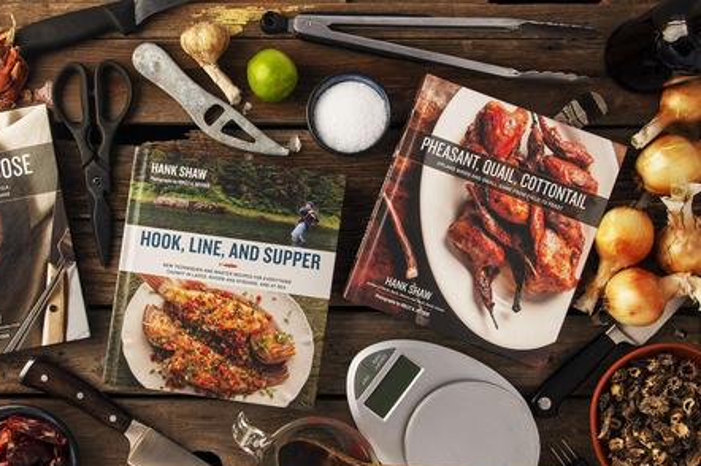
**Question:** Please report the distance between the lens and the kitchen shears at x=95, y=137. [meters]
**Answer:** 1.198 m.

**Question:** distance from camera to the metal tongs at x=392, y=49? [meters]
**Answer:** 1.174 m.

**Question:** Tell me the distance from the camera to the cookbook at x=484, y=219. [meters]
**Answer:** 1.182 m.

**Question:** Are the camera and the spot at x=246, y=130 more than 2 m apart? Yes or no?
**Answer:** No.

